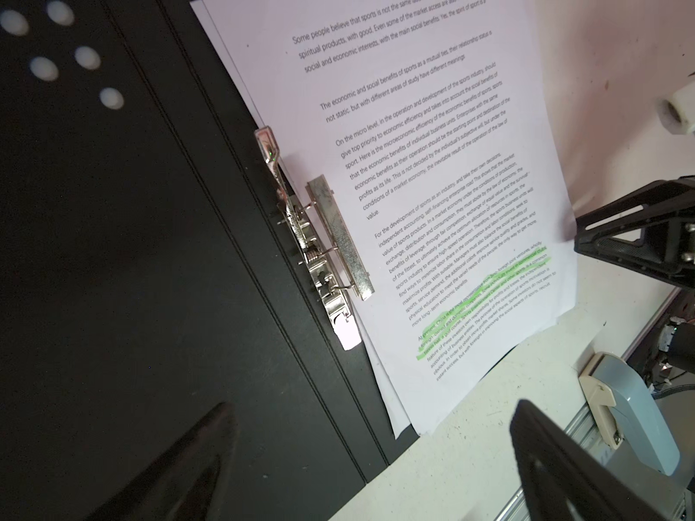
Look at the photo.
The distance between the lens and point (341, 154) is 0.172 m.
Measured from the camera, point (393, 331) is 0.208 m away.
The distance from point (176, 400) to point (644, 73) is 0.495 m.
The real-world distance between point (64, 331) and point (309, 67) is approximately 0.165 m.
The estimated depth of point (644, 73) from the camera is 0.284 m.
The range from the camera to point (176, 400) is 0.161 m.
